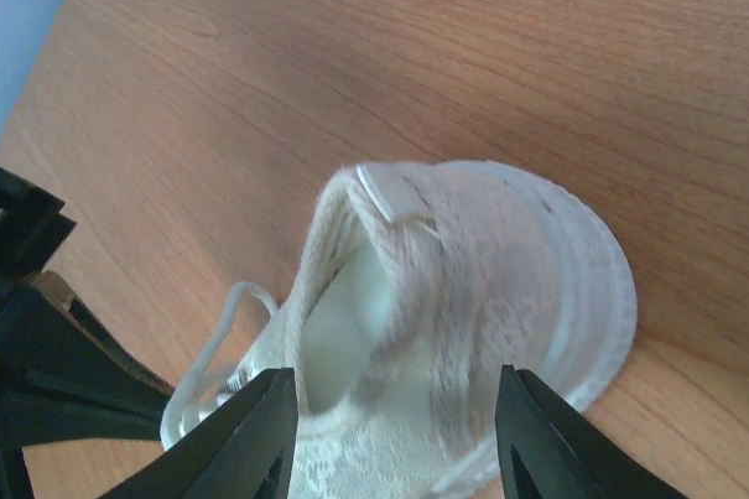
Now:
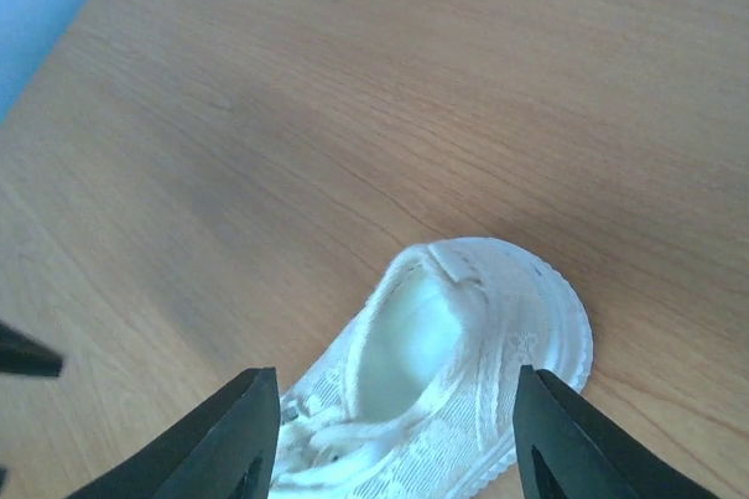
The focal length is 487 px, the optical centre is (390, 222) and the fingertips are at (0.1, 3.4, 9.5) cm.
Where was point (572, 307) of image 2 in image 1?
[602, 257]
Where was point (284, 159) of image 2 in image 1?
[268, 84]
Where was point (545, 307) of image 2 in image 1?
[552, 260]
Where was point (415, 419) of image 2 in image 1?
[346, 416]
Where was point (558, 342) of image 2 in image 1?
[573, 311]
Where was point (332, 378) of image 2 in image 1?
[272, 352]
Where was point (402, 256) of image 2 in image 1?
[331, 186]
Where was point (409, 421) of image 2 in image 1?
[340, 418]
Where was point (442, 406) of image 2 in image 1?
[381, 401]
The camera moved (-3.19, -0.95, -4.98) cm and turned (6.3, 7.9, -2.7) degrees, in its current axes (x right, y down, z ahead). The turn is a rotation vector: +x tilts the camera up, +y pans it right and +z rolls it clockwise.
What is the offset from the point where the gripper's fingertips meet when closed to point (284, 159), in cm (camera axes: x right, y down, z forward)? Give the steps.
Same point in image 1: (268, 84)
Lens distortion: small
Without the rotation = (268, 84) rotated by (-6.3, -7.9, 2.7) degrees = (203, 128)
Shift in x = 203 - 284 = -81 px
Pixels from centre = 203 - 390 = -187 px
Depth = (focal length × move right - pixels from centre × move ahead) / shift = (487 × (-3.19) - (-187) × (-4.98)) / (-81) = (-1553.53 - 931.26) / (-81) = -2484.79 / (-81) = 30.7 cm
Right of the camera = (x - centre x) × depth / focal length = (284 - 390) × 30.7 / 487 = -6.7 cm
Down from the camera = (y - centre y) × depth / focal length = (159 - 222) × 30.7 / 487 = -4.0 cm
From the fingertips = (right, down, depth) - fingertips = (-6.7, -4.0, 30.7) - (0.1, 3.4, 9.5) = (-6.8, -7.4, 21.2) cm
If I closed now, would that point be between the fingertips? no
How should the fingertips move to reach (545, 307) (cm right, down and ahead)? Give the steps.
Same point in image 1: (552, 260)
Lens distortion: small
Without the rotation = (552, 260) rotated by (-6.3, -7.9, 2.7) degrees = (479, 318)
Shift in x = 479 - 545 = -66 px
Pixels from centre = 479 - 390 = 89 px
Depth = (focal length × move right - pixels from centre × move ahead) / shift = (487 × (-3.19) - 89 × (-4.98)) / (-66) = (-1553.53 - (-443.22)) / (-66) = -1110.31 / (-66) = 16.8 cm
Right of the camera = (x - centre x) × depth / focal length = (545 - 390) × 16.8 / 487 = 5.3 cm
Down from the camera = (y - centre y) × depth / focal length = (307 - 222) × 16.8 / 487 = 2.9 cm
From the fingertips = (right, down, depth) - fingertips = (5.3, 2.9, 16.8) - (0.1, 3.4, 9.5) = (5.2, -0.5, 7.3) cm
If I closed now, would that point be between the fingertips? no
